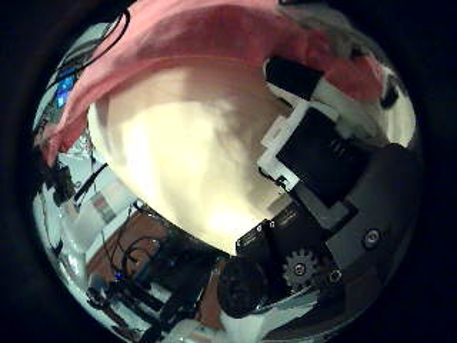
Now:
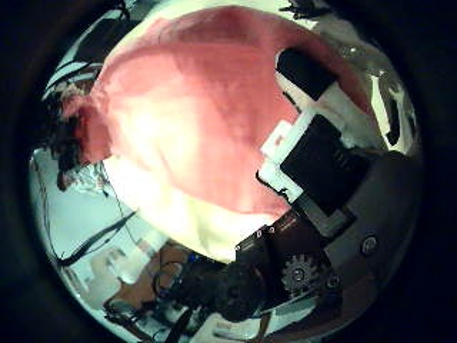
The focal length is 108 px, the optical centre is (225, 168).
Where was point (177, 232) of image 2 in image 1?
[135, 173]
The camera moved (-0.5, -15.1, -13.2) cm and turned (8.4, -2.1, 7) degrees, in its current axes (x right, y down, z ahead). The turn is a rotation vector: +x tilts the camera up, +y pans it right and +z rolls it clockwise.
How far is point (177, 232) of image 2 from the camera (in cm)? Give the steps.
Same point in image 1: (135, 173)
Lens distortion: too large to triangulate
Estimated depth ≈ 29.8 cm
